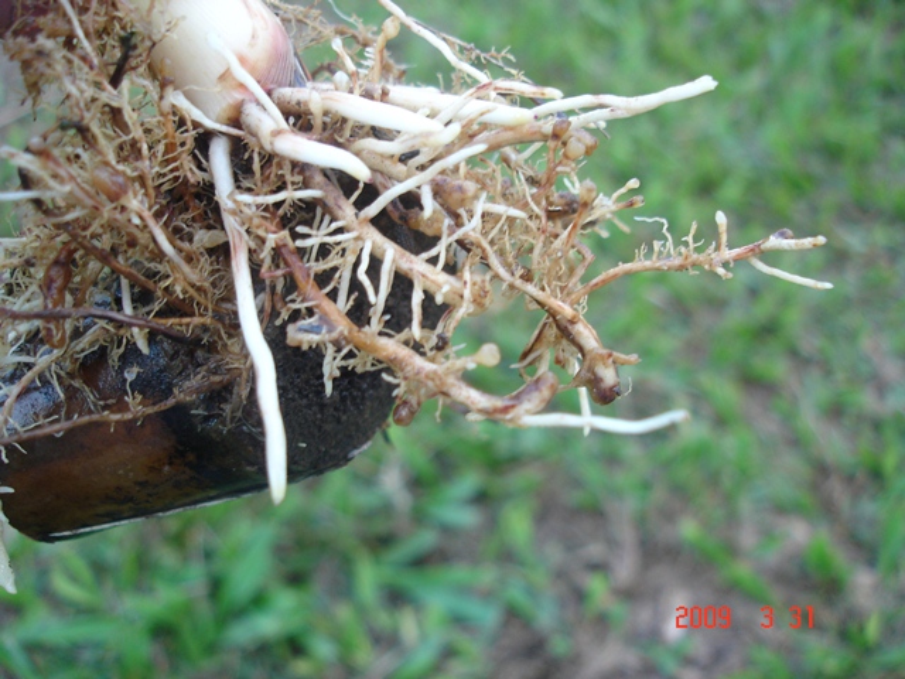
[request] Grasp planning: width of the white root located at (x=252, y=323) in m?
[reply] About 0.003 meters
